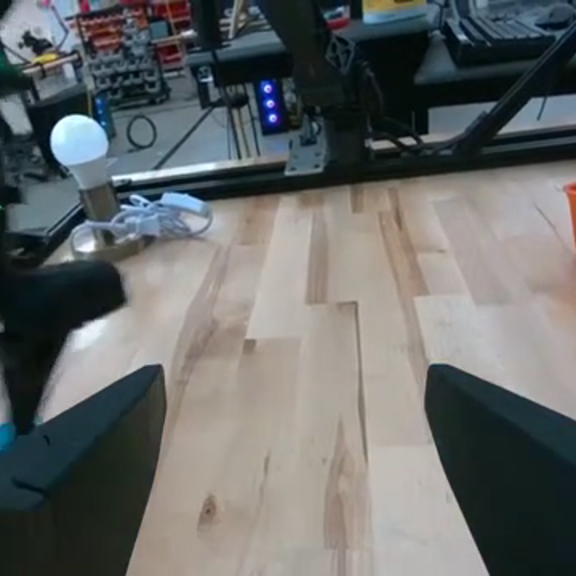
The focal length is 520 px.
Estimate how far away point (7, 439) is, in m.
0.303
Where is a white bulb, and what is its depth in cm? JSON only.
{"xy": [79, 141], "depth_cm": 53.9}
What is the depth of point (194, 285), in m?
0.495
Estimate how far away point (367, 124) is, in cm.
63.9
